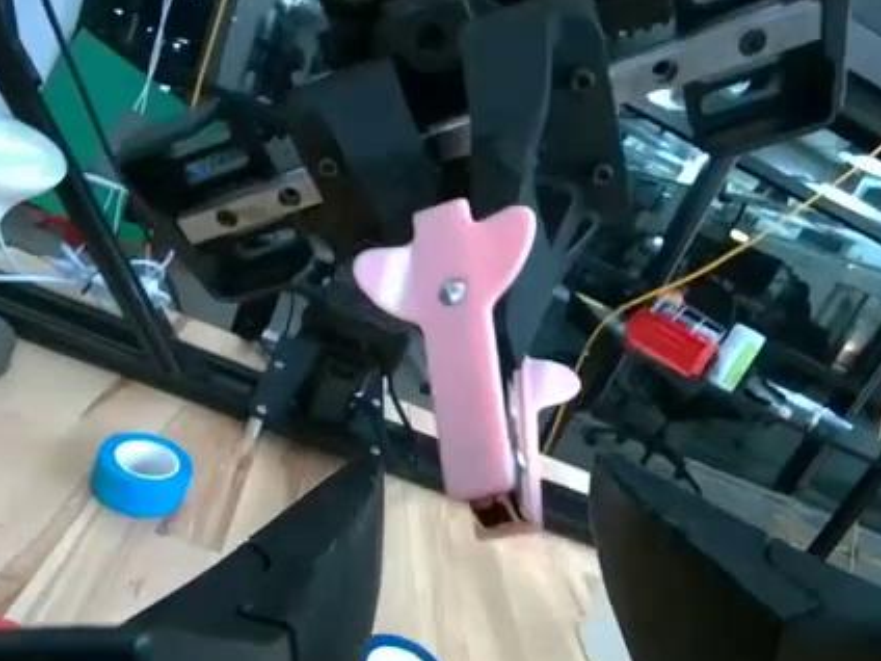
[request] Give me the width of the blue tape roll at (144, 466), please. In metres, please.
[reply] 0.06 m
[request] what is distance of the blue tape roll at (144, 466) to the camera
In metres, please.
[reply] 0.44 m
